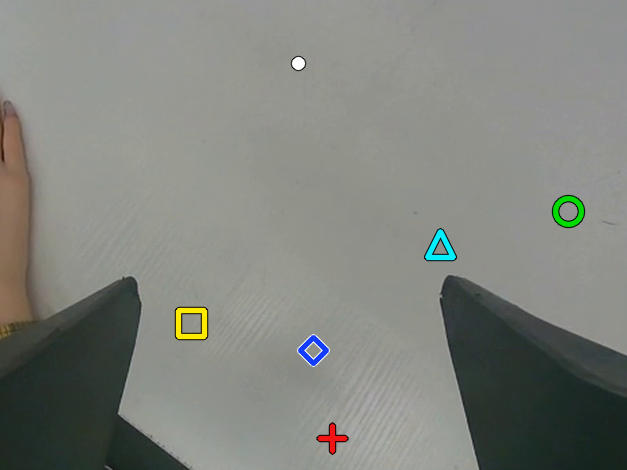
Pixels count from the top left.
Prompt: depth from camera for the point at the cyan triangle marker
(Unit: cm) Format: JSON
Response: {"estimate_cm": 42.5}

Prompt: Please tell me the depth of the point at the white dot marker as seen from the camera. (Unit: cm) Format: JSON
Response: {"estimate_cm": 45.3}

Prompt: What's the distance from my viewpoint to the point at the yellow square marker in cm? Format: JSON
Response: {"estimate_cm": 40.1}

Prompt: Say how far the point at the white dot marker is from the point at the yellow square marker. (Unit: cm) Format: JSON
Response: {"estimate_cm": 23.6}

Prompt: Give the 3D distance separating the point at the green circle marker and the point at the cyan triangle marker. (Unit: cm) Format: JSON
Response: {"estimate_cm": 11.1}

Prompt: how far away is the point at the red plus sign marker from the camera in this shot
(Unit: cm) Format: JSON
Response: {"estimate_cm": 38.9}

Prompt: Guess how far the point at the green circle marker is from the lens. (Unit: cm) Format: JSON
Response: {"estimate_cm": 43.7}

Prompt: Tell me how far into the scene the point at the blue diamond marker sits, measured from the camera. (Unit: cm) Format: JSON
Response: {"estimate_cm": 40.1}

